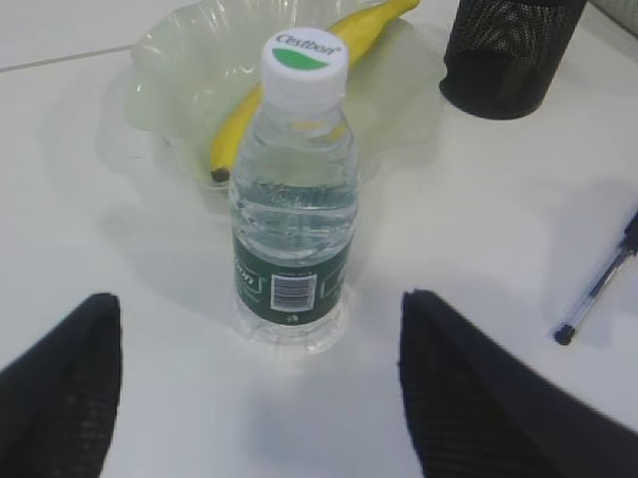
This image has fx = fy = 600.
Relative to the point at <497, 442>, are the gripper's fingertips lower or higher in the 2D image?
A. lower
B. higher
B
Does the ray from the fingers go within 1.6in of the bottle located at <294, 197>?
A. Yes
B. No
A
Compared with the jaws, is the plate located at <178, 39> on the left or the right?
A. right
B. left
B
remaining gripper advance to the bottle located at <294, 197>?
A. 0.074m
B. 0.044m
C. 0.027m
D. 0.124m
D
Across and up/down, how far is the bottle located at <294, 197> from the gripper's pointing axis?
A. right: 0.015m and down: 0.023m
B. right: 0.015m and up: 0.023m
A
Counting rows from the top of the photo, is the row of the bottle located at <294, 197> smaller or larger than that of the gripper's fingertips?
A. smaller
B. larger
A
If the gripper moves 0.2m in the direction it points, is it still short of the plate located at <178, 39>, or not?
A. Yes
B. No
A
